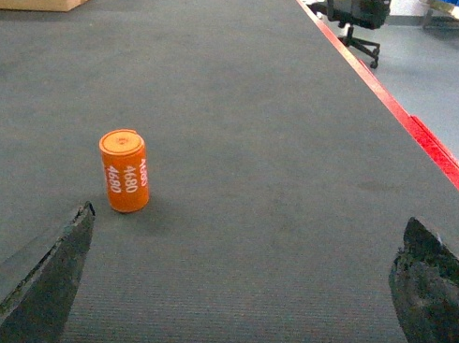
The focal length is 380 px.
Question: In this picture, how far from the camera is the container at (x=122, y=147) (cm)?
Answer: 37.6 cm

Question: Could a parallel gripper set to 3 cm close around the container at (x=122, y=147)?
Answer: No

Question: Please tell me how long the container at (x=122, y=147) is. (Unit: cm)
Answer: 9.0 cm

